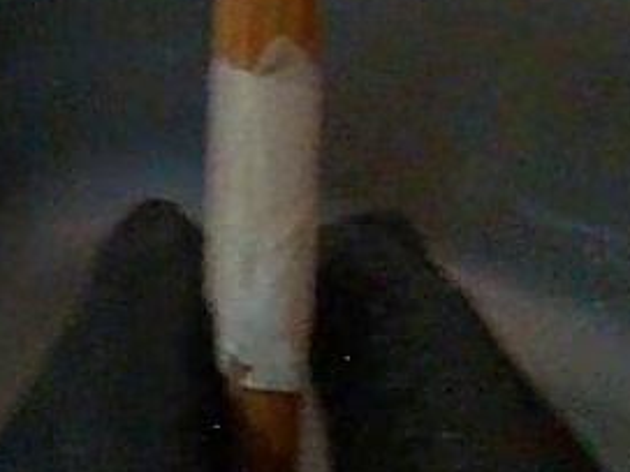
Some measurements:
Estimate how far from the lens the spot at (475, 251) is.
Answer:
0.39 m from the camera.
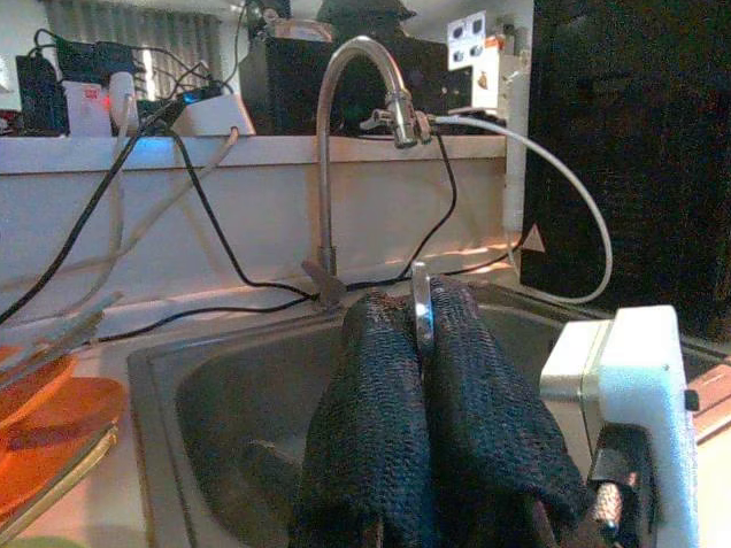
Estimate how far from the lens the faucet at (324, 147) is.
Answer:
0.58 m from the camera.
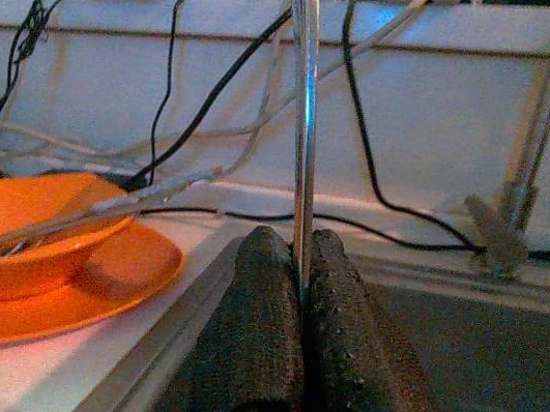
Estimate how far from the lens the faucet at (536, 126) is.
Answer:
0.35 m from the camera.
